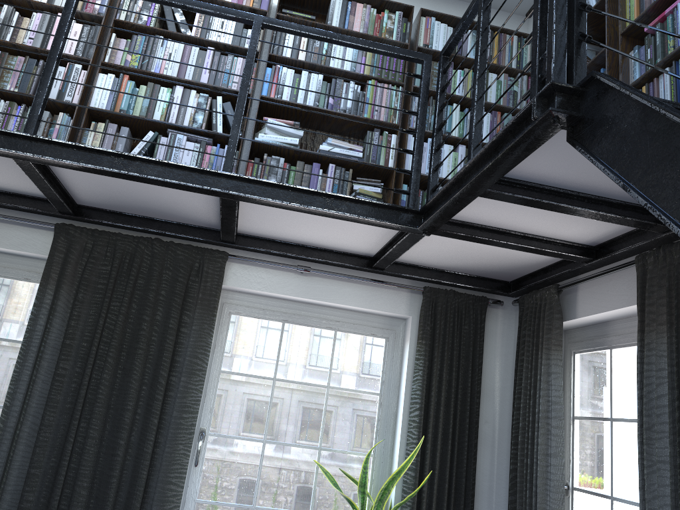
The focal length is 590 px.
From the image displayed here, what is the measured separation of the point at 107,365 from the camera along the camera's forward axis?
3016 mm

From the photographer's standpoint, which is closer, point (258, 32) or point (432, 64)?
point (258, 32)

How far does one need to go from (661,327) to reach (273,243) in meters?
2.03

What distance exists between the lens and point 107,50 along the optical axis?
3350 mm

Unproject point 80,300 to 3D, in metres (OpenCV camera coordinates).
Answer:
(-1.36, 0.36, 3.08)

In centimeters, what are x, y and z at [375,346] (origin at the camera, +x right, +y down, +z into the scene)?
(22, 70, 358)

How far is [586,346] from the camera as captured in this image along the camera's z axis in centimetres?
305

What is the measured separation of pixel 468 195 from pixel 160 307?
1834 millimetres

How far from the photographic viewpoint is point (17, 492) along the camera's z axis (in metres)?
2.83

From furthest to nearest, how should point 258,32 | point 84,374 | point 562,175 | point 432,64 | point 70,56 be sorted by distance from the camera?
point 432,64 → point 70,56 → point 84,374 → point 258,32 → point 562,175

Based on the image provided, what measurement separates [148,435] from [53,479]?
48cm

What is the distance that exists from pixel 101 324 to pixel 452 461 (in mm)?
2024

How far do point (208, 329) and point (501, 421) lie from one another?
1.78 meters

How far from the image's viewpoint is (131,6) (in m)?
3.44

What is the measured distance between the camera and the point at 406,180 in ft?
11.8

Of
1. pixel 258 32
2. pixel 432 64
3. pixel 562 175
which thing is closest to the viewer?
pixel 562 175

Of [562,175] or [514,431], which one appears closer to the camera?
[562,175]

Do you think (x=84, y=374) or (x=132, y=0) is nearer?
(x=84, y=374)

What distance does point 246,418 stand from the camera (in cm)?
333

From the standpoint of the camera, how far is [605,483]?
108 inches

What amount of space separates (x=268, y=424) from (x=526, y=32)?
322 centimetres

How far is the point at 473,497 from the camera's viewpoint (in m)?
3.22

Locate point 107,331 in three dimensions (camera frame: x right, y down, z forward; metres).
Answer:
(-1.22, 0.53, 3.10)
